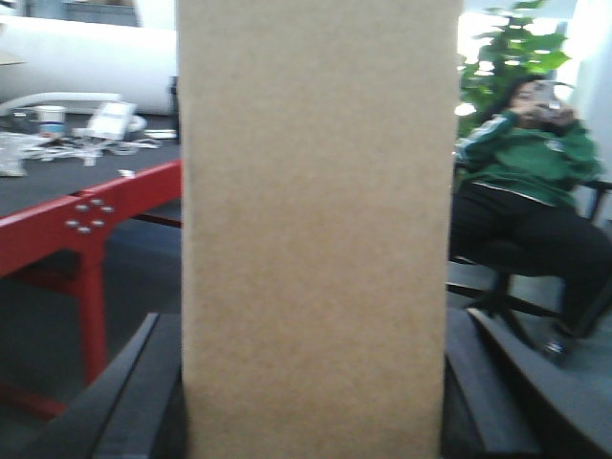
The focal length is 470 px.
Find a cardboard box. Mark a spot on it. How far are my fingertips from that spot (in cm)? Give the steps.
Where the fingertips would meet: pixel (306, 331), depth ≈ 12.0 cm
Cardboard box: pixel (316, 191), depth ≈ 8.9 cm
Ahead = object depth − fingertip depth = 8.9 − 12.0 = -3.1 cm
Right of the fingertips ≈ 0.2 cm
Down from the fingertips ≈ -3.4 cm
Total distance = √(ahead² + right² + down²) = √((-3.1)² + 0.2² + (-3.4)²) = 4.6 cm
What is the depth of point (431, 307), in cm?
8.8
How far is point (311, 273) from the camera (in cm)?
9.1
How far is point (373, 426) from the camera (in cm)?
9.0
